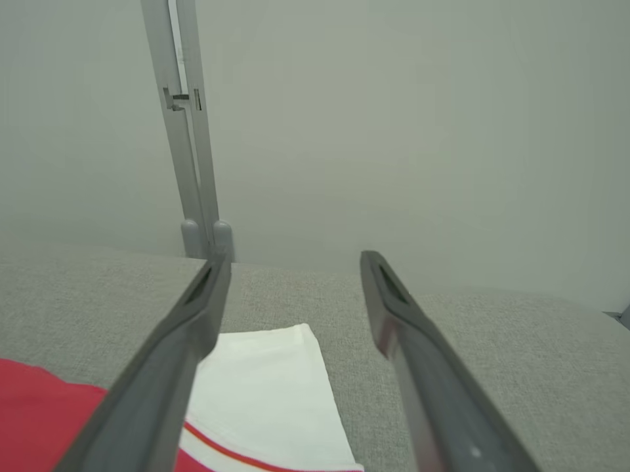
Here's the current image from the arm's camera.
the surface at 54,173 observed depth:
623 mm
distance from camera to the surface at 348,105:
537 mm
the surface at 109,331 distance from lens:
270 mm
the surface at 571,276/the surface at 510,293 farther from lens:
The surface at 571,276
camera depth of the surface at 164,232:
696 mm
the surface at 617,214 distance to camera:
629 mm
